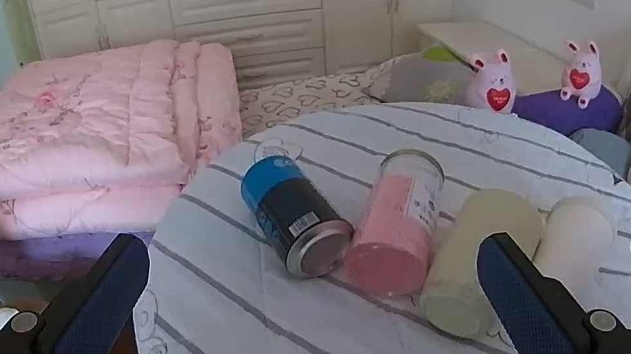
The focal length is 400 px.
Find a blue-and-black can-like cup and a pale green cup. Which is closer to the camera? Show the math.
Blue-and-black can-like cup: pixel (294, 213), depth ≈ 31.8 cm
Pale green cup: pixel (467, 265), depth ≈ 24.9 cm
Comparison: 24.9 < 31.8
Closer to the camera: pale green cup
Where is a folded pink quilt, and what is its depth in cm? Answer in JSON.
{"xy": [81, 142], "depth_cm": 83.4}
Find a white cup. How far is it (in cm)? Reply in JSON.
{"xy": [574, 240], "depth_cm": 25.6}
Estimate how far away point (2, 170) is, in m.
0.74
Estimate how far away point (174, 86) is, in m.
1.22
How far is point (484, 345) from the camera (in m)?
0.24
